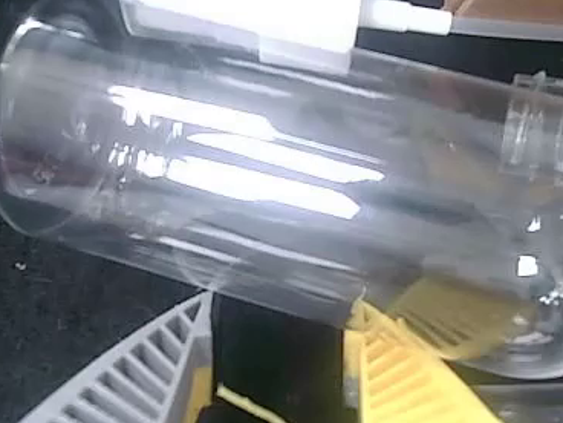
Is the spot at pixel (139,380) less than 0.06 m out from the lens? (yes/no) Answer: No
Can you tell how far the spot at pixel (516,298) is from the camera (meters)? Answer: 0.109 m
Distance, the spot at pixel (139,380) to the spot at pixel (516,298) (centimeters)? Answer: 6.0 cm
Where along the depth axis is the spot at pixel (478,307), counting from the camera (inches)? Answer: 4.3 in
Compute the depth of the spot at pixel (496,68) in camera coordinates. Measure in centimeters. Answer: 14.9 cm
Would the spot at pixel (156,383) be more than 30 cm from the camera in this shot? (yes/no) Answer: No
